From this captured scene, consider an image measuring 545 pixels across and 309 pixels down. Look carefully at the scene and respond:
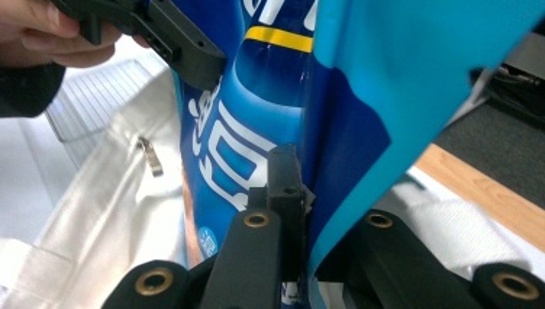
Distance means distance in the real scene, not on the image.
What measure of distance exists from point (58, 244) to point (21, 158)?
0.245m

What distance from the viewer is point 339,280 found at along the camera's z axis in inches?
3.16

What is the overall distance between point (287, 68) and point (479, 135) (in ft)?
5.328

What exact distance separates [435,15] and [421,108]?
1.2 cm

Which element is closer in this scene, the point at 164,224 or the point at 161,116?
the point at 164,224

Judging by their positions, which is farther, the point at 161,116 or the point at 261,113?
the point at 161,116

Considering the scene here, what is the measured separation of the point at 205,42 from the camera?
130 millimetres

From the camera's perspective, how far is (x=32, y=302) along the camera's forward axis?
0.175 meters

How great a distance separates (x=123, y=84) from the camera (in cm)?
48.1

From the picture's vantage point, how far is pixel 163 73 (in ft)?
0.834

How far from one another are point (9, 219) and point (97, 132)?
0.452 feet

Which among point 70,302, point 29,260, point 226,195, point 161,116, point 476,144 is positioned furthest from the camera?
point 476,144

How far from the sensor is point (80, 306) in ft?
0.664

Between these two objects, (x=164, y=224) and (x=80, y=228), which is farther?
(x=164, y=224)

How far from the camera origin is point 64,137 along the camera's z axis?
39.4 cm

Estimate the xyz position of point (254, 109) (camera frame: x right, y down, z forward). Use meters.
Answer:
(-0.006, -0.015, 0.108)

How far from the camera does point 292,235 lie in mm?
77

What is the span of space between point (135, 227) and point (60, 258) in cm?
5.5

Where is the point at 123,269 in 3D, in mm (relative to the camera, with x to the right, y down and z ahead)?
(-111, 85, 231)

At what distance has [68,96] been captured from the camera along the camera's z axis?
0.452 metres

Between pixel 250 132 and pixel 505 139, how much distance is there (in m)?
1.669

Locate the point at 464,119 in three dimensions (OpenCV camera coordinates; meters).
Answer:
(0.916, -0.166, 1.510)

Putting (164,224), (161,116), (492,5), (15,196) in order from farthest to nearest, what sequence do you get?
(15,196) > (161,116) > (164,224) > (492,5)
